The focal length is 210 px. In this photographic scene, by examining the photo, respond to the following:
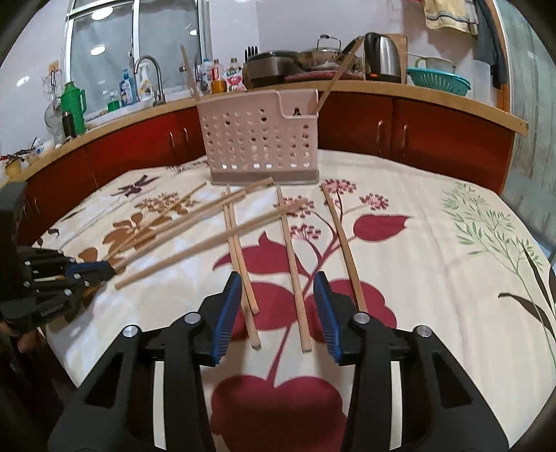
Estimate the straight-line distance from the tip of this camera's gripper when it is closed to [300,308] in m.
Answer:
0.04

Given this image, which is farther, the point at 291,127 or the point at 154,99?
the point at 154,99

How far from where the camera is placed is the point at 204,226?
255mm

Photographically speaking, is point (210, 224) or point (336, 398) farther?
point (210, 224)

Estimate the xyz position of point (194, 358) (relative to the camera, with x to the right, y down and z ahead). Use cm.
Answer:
(-3.0, 4.7, 6.0)

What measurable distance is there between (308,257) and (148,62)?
5.237 feet

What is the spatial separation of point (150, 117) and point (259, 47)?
4.274 ft

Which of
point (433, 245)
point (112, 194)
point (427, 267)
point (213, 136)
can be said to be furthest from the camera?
point (112, 194)

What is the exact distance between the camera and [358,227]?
229 millimetres

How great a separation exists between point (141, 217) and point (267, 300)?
25.5 cm

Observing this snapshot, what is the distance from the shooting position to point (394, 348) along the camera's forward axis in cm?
6.2

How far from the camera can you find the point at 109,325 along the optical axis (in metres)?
0.13

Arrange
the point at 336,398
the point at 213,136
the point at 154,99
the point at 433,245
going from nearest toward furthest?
the point at 336,398 → the point at 433,245 → the point at 213,136 → the point at 154,99

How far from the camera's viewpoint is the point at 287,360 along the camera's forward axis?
117mm

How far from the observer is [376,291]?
155mm

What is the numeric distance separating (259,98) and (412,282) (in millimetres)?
285

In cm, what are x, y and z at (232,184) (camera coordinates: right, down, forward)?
(-7.7, -6.6, 34.7)

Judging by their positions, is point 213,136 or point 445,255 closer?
point 445,255

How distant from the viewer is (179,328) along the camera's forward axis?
70mm

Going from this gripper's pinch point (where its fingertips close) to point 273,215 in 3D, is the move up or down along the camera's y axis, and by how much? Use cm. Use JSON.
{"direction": "up", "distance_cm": 4.7}

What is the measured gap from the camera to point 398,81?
0.58m

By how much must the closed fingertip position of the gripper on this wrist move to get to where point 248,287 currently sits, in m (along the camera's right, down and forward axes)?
(-0.025, 0.014, 0.038)

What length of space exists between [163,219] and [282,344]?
24.2 cm

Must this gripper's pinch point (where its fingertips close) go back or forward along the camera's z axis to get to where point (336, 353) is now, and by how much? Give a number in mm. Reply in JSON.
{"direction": "back", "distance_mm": 64}

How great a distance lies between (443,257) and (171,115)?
959 millimetres

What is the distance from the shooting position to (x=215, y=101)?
27.1 cm

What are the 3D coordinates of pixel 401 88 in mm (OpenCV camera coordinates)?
(340, -376, 434)
